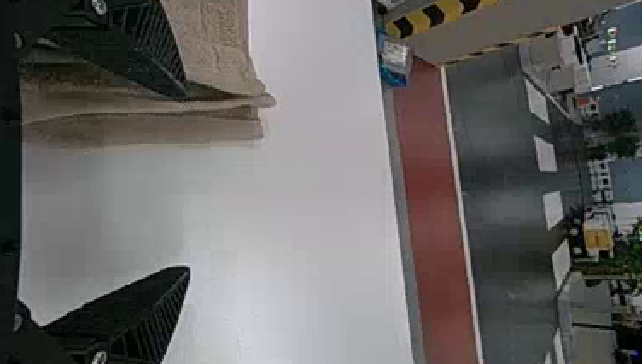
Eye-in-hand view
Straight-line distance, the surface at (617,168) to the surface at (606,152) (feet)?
1.9 feet

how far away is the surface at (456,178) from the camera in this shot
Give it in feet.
9.4 feet

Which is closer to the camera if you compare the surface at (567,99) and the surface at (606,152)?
The surface at (567,99)

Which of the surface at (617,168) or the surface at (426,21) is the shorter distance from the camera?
The surface at (426,21)

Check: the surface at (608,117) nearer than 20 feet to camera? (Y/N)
N

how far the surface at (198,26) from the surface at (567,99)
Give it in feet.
40.7 feet

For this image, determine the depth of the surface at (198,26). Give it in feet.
0.8 feet

